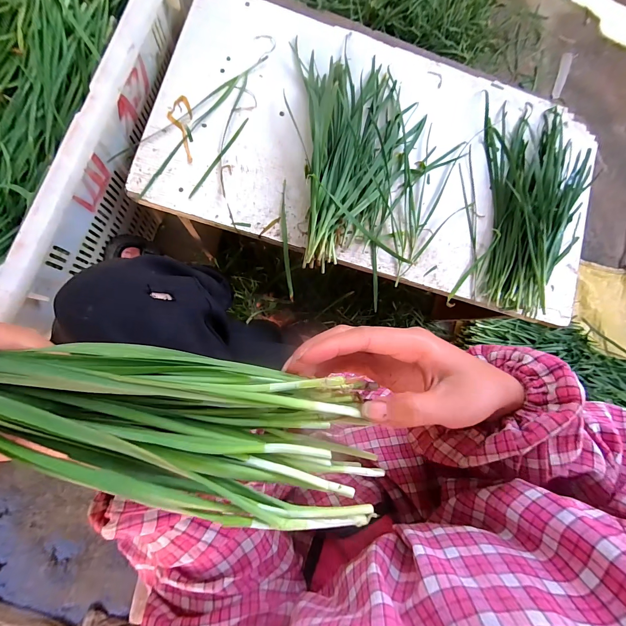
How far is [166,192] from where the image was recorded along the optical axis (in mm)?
437

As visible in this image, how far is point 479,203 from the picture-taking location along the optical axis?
498 mm

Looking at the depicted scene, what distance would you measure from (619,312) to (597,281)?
9.5 cm

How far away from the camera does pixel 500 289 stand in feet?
1.53

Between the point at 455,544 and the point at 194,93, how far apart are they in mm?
597

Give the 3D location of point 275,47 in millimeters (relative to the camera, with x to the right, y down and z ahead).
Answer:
(-59, -413, 475)

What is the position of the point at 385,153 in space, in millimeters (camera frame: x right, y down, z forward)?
(113, -247, 472)

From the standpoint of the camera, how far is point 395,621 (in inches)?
5.86

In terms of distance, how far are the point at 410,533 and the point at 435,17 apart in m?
1.02

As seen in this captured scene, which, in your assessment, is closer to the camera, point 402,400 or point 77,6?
point 402,400

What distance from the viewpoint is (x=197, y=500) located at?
0.13 meters

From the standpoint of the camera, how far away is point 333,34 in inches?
19.08

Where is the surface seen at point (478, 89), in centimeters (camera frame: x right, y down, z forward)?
(27.9, -37.5, 51.3)

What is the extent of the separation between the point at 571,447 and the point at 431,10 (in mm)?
976

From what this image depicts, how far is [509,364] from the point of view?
218 millimetres

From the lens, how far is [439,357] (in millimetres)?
169

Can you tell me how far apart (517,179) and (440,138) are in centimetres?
14.1

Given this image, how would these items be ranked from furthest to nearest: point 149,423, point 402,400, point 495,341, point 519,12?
point 519,12
point 495,341
point 402,400
point 149,423

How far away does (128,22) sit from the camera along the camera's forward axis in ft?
1.26

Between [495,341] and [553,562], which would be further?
[495,341]

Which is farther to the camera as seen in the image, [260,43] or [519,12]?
[519,12]

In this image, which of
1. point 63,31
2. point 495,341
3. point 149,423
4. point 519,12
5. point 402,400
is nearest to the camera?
point 149,423

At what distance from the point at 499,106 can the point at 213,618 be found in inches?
28.96
